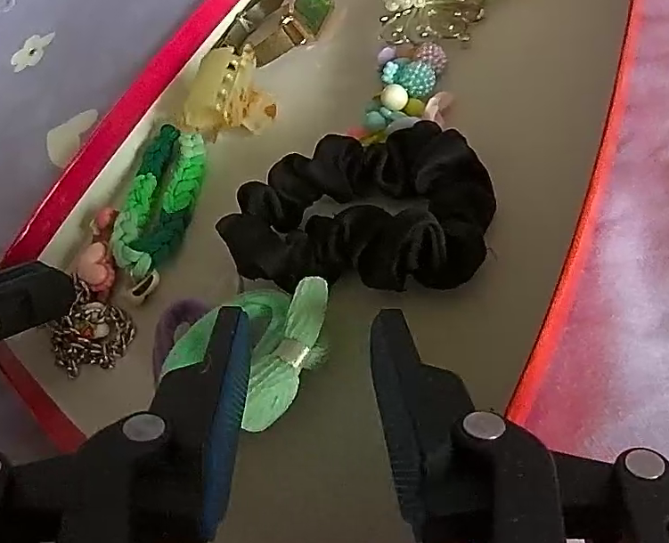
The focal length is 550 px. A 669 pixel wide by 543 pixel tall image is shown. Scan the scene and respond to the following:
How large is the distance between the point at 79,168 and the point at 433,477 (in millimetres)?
216

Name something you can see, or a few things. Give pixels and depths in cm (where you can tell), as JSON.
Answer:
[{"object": "green hair tie", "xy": [280, 355]}, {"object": "tray", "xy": [600, 177], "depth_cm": 12.2}, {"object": "chain", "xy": [93, 336]}]

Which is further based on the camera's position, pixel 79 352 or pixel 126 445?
pixel 79 352

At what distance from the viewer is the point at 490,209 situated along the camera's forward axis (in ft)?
0.498

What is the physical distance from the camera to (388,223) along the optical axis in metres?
0.145

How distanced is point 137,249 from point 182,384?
113 millimetres

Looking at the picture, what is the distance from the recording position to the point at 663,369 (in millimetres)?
119

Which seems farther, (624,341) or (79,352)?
(79,352)

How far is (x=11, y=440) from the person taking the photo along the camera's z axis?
175 mm

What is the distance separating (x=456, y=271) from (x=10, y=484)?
112mm

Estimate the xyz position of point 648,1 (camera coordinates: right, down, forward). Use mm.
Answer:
(126, -100, 170)

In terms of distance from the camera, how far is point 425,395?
0.302ft

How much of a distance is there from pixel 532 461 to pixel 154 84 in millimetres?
242

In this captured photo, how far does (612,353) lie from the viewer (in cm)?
12.6

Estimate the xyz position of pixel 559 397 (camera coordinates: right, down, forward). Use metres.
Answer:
(0.055, 0.033, 0.126)

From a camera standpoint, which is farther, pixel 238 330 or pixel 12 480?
pixel 238 330

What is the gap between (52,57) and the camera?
0.325 meters

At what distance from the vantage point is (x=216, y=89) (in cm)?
20.9
